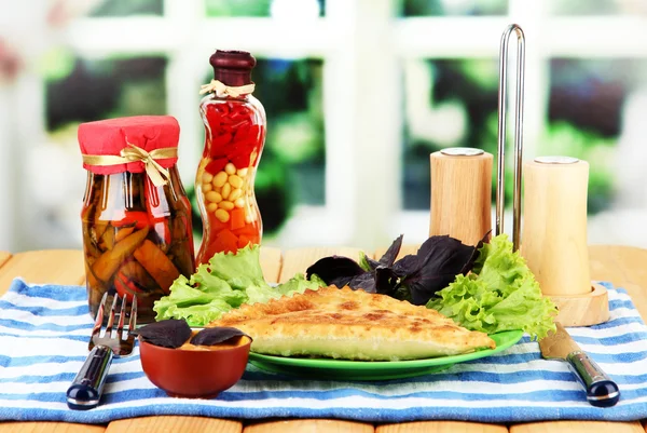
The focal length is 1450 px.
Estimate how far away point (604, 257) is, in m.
1.371
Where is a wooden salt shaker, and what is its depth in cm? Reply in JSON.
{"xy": [562, 239], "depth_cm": 111.9}
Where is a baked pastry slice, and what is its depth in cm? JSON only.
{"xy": [350, 327], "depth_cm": 94.2}
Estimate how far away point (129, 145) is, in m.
1.073
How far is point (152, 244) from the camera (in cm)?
109.1
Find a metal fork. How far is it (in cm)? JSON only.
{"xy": [102, 354], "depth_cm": 97.3}
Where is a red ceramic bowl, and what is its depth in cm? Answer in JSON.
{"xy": [193, 368], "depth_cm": 91.7}
